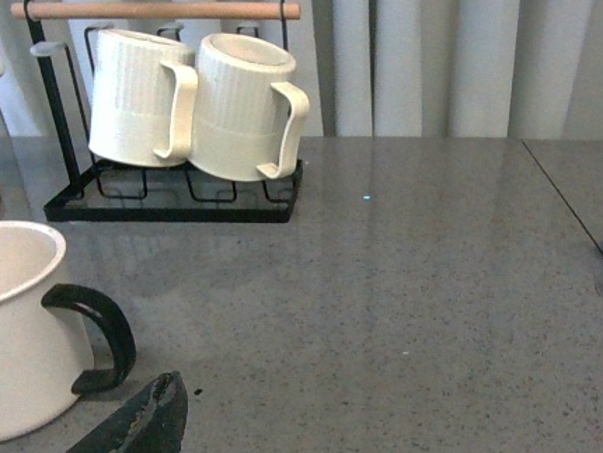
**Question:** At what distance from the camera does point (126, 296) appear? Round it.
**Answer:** 0.42 m

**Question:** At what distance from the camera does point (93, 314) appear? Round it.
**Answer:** 0.28 m

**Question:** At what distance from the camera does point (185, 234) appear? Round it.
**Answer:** 0.50 m

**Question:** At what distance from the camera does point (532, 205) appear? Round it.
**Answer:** 0.53 m

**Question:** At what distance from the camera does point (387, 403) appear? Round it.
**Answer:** 0.31 m

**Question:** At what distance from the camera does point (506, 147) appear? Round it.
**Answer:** 0.68 m

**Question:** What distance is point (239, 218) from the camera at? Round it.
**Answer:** 0.52 m

